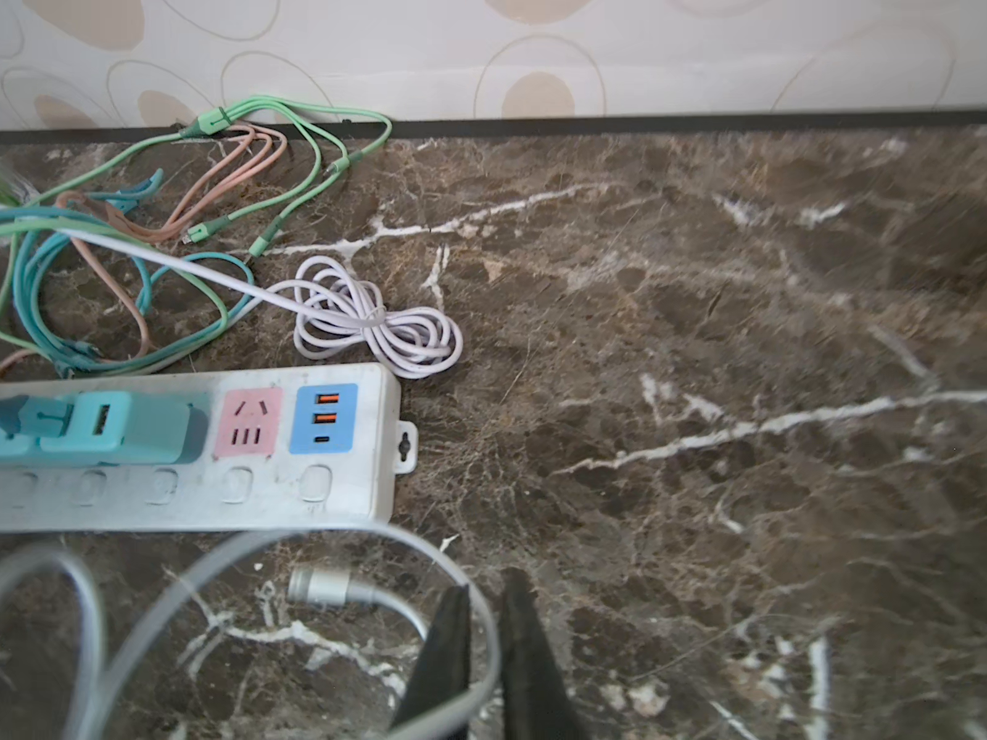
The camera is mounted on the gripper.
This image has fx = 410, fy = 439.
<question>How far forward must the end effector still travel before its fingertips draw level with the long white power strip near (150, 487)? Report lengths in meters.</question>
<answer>0.100 m</answer>
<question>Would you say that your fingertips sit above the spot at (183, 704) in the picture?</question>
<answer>yes</answer>
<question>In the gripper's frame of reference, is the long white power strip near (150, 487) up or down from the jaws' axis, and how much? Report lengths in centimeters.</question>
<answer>down 5.8 cm</answer>
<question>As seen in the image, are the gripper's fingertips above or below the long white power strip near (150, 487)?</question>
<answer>below</answer>
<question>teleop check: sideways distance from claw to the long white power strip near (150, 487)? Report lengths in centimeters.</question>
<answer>left 17.2 cm</answer>
